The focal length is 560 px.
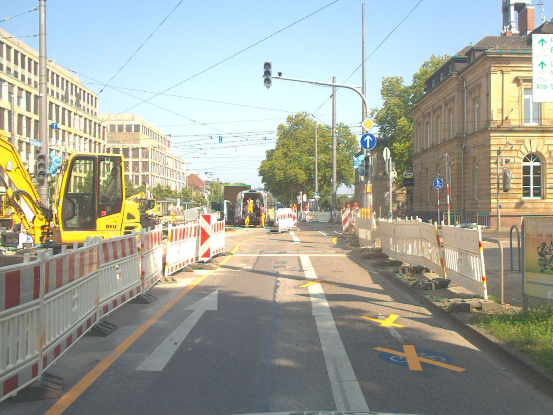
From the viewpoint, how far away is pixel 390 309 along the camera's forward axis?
8.14 m

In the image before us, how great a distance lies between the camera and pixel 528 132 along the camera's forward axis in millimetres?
33916

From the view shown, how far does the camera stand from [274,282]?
1089cm

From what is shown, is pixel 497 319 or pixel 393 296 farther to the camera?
pixel 393 296

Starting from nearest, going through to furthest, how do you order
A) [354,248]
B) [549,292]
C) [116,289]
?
[549,292] → [116,289] → [354,248]

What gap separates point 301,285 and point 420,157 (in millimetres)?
41173

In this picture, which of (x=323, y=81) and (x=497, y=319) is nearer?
(x=497, y=319)

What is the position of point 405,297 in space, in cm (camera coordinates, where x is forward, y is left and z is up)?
(916, -213, -142)

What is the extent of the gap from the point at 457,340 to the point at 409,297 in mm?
2759

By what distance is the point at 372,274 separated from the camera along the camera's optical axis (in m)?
12.1

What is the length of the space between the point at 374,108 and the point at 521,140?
45941 mm

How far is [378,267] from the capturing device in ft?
44.2

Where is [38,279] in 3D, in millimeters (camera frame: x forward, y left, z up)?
(4468, 1860, -541)

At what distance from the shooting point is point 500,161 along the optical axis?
110 ft

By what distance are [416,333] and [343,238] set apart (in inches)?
688

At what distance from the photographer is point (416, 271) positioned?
11692 millimetres

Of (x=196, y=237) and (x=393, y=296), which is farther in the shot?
(x=196, y=237)

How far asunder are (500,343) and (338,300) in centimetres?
330

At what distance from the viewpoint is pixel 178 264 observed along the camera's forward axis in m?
12.0

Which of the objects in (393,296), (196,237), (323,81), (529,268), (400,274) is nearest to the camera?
(529,268)

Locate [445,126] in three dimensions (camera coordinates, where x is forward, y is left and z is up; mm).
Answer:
(42175, -12976, 5934)

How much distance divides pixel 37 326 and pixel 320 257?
40.2 ft

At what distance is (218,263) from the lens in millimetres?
14477
